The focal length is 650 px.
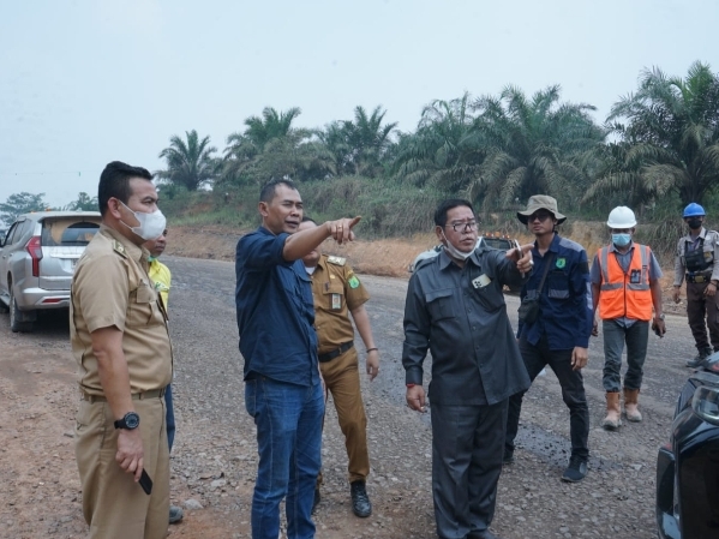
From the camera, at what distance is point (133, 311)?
8.47ft

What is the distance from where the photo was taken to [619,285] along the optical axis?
19.0ft

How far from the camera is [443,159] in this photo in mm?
25934

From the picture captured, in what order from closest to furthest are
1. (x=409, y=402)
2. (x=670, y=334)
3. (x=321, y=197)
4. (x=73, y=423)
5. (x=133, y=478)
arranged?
(x=133, y=478)
(x=409, y=402)
(x=73, y=423)
(x=670, y=334)
(x=321, y=197)

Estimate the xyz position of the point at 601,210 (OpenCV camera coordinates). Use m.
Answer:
(7.94, -1.93, 21.63)

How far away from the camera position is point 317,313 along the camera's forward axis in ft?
13.2

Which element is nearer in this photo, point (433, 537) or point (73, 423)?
point (433, 537)

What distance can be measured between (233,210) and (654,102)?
24293 millimetres

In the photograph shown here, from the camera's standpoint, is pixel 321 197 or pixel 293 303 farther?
pixel 321 197

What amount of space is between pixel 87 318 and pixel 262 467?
1.12 meters

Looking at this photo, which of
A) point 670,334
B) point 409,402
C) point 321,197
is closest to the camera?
point 409,402

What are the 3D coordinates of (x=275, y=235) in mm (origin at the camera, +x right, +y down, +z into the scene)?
(-382, -153, 2956)

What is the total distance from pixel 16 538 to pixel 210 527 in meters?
1.08

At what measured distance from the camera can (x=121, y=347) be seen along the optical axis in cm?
246

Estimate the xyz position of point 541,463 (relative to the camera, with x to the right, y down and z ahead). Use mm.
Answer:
(1332, 1420, 4808)

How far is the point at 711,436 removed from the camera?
2505 mm

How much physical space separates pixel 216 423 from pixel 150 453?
10.4 feet

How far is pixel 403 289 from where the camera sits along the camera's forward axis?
16126mm

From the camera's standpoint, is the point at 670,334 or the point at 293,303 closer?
the point at 293,303

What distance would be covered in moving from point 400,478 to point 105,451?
2.51 meters

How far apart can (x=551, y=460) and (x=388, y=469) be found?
1238 millimetres

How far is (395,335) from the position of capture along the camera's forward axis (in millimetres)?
9649

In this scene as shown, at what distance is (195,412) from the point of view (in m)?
6.01
